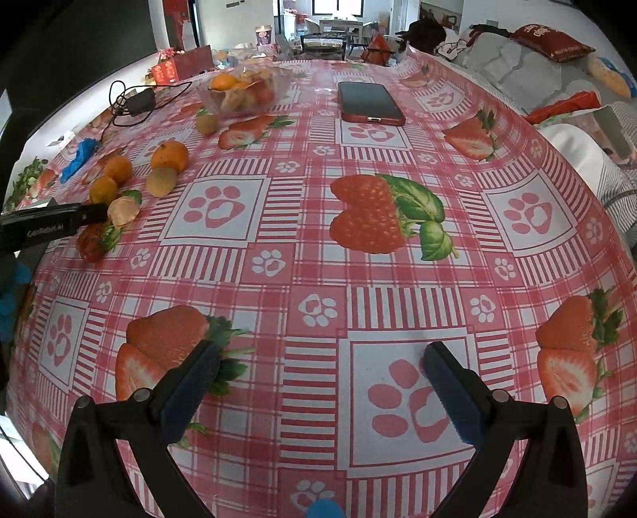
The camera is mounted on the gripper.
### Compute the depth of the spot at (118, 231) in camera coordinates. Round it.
0.16 metres

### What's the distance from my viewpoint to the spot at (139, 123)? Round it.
0.30 metres

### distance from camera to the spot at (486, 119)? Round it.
0.20 metres

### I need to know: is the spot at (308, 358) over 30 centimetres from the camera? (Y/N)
N

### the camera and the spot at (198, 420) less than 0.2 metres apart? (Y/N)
Y

